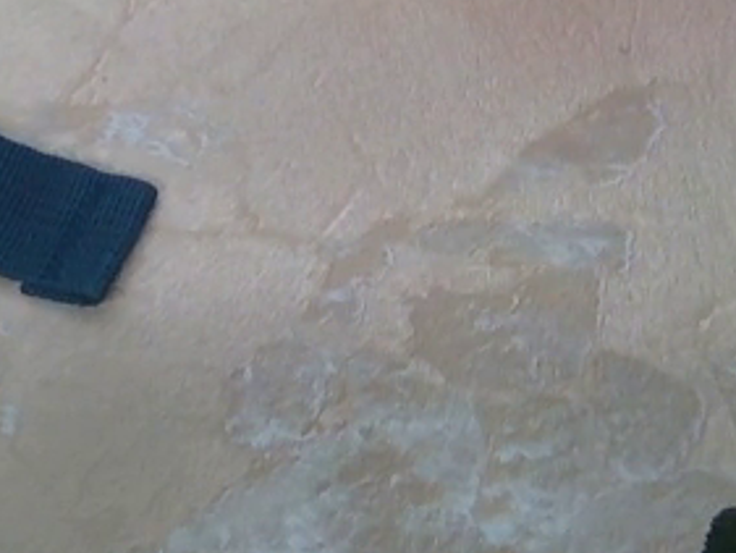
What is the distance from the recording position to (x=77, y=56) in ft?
0.63

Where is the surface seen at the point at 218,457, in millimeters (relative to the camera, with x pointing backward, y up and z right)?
(-153, -27, -22)

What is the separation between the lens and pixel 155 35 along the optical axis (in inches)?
7.68

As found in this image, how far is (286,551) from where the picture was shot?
0.480 ft

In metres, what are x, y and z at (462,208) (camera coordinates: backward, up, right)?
(-0.175, 0.012, 0.015)

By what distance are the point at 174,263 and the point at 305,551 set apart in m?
0.05

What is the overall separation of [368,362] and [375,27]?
0.07 m

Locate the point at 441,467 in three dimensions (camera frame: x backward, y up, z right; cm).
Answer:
(-15.3, -2.7, 1.0)

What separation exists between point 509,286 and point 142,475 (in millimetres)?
64

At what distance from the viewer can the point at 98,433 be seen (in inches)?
6.06

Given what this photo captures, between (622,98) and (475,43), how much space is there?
0.091 feet

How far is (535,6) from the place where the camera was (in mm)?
198

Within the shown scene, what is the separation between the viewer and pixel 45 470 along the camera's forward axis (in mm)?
151

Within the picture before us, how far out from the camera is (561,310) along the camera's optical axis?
16.6 centimetres

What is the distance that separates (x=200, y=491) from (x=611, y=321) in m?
0.07

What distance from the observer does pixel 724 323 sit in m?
0.17

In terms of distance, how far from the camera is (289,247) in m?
0.17

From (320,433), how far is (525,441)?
2.9 cm
